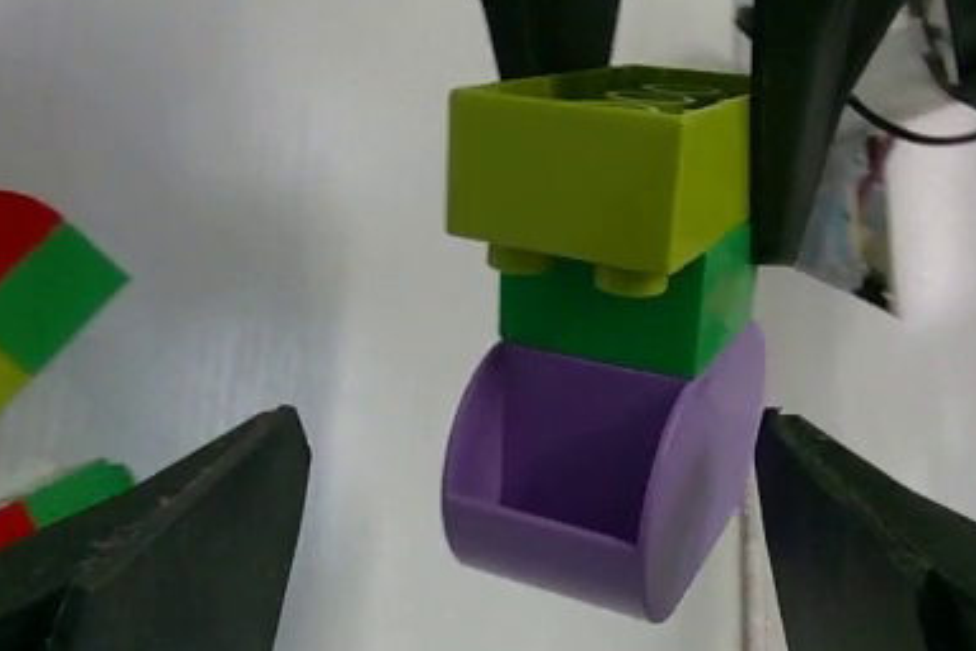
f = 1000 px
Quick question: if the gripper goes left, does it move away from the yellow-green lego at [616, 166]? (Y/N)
Y
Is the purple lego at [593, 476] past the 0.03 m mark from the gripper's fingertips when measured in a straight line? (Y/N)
N
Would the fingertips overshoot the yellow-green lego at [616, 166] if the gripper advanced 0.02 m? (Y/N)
Y
